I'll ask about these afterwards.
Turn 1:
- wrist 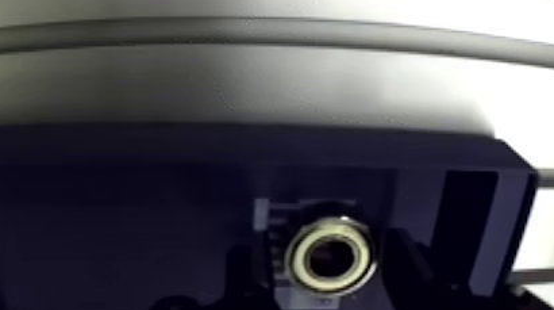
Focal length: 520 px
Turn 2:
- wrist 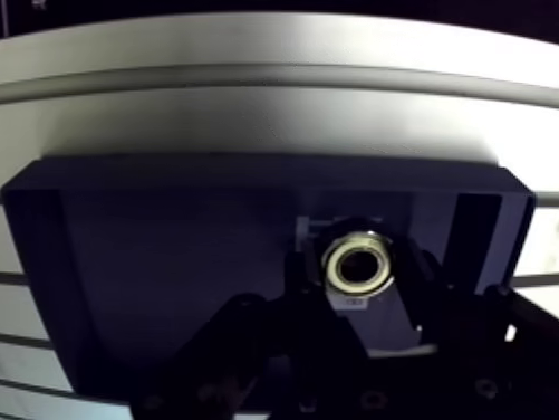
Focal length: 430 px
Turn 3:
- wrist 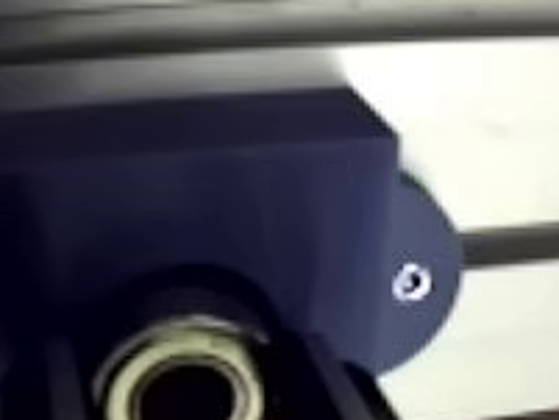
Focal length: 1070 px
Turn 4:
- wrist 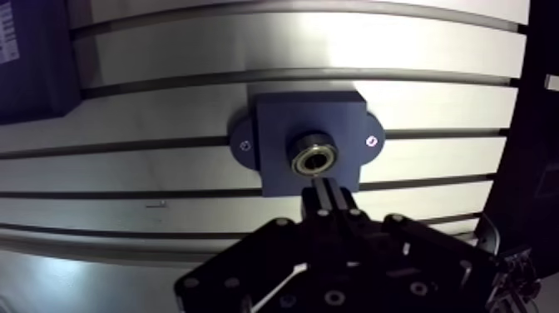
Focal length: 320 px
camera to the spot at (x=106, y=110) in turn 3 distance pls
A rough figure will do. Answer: 18 cm.
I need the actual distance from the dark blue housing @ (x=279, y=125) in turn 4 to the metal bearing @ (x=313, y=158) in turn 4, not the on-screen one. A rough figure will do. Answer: 3 cm.
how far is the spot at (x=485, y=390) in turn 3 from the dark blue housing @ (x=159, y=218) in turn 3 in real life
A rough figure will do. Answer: 10 cm.
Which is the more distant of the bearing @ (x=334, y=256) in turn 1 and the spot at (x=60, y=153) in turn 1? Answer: The bearing @ (x=334, y=256) in turn 1.
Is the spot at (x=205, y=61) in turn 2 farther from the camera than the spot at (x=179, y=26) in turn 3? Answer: No.
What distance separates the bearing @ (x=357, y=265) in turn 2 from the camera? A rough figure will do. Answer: 18 cm.
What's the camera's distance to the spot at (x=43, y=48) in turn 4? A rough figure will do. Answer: 18 cm.
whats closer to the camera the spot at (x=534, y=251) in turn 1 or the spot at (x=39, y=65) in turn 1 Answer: The spot at (x=39, y=65) in turn 1.
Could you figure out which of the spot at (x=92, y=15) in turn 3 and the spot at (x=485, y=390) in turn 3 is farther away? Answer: The spot at (x=485, y=390) in turn 3.
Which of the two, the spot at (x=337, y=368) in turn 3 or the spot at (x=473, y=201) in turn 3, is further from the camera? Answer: The spot at (x=473, y=201) in turn 3.
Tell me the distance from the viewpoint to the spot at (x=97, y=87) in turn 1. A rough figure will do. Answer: 16 cm.
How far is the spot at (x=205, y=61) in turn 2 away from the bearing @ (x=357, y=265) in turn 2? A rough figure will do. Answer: 10 cm.
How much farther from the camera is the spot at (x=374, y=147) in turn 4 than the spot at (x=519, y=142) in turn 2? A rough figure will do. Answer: 7 cm.
